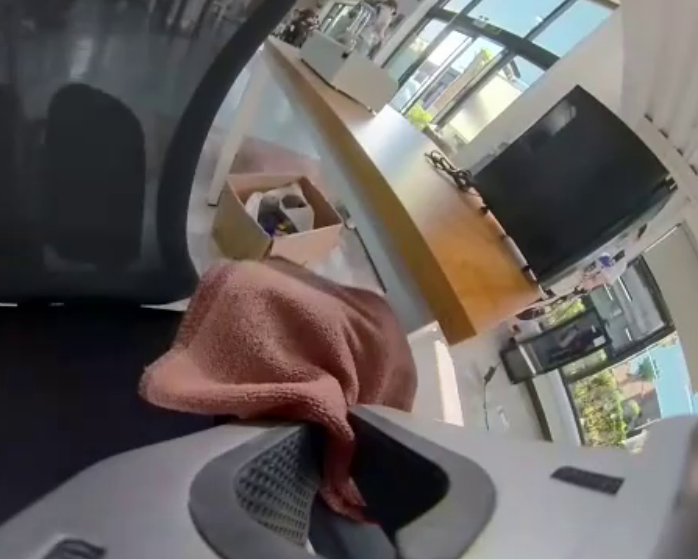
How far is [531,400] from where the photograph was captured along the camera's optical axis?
2.387 metres

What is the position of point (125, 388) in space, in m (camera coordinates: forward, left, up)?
(0.233, 0.317, -0.153)

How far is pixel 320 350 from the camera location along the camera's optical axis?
0.365 ft

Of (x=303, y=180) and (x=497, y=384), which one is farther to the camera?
(x=497, y=384)

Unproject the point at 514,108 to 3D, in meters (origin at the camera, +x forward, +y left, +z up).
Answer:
(2.496, -2.286, 2.349)

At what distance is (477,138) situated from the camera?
2.916 meters

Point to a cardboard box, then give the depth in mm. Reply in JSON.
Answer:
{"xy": [278, 213], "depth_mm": 1049}

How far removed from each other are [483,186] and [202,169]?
1.360 metres

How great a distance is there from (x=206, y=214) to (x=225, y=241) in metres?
0.226

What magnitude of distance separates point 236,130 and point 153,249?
2.582 feet

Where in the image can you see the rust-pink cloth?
(288, 341)

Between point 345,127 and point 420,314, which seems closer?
point 420,314

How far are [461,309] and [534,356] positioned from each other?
112.49 inches

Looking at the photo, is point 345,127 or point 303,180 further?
point 303,180

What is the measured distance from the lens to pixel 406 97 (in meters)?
3.983

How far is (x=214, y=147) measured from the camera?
1.231m

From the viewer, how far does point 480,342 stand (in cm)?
225.7

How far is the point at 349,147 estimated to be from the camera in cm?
25.3

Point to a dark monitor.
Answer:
(569,185)

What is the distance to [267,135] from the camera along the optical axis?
1251mm
